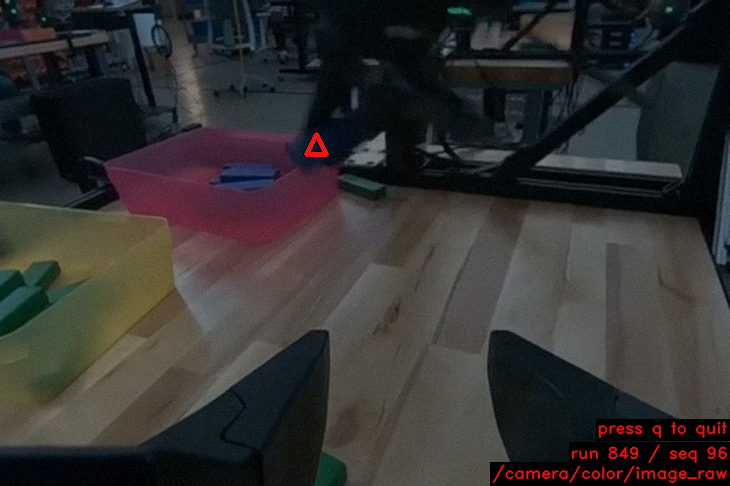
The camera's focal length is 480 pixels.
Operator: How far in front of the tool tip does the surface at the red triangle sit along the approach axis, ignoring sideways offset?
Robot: Approximately 10.6 inches
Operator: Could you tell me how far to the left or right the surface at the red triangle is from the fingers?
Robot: 2.0 inches left
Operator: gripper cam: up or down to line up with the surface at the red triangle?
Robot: Up
